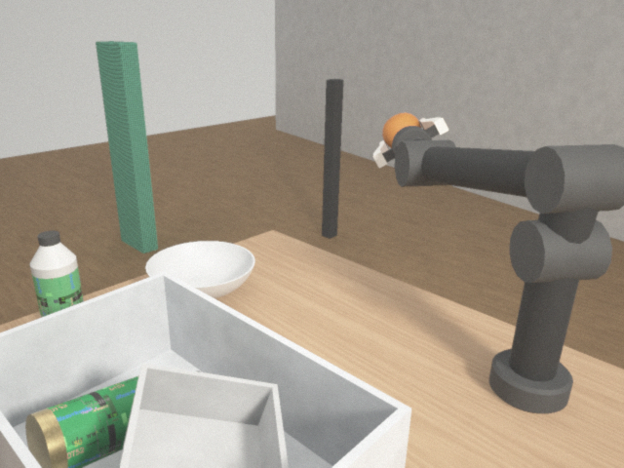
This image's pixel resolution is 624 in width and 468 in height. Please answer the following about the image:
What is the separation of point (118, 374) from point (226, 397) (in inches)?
8.66

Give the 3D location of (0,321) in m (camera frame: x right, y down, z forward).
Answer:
(-1.259, 0.353, 2.017)

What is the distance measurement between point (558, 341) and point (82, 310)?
21.88 inches

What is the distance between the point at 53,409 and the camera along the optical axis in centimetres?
48.1

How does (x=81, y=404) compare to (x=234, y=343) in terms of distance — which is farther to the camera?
(x=234, y=343)

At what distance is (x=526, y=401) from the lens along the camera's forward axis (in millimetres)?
622

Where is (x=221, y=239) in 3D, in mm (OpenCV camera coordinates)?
(-503, 30, 2845)

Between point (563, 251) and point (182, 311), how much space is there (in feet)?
1.48

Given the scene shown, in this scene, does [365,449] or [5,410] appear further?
[5,410]

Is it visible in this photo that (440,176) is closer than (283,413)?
No

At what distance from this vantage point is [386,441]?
432 millimetres

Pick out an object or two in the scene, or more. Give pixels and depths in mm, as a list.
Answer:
- bowl (205, 265): 945 mm
- bottle (55, 275): 735 mm

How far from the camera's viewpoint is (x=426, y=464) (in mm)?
550

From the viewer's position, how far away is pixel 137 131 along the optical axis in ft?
7.97

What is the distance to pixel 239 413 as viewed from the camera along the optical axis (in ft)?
1.74

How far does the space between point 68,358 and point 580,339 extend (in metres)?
1.95

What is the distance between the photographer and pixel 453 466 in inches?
21.61

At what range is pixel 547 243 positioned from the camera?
55.5cm
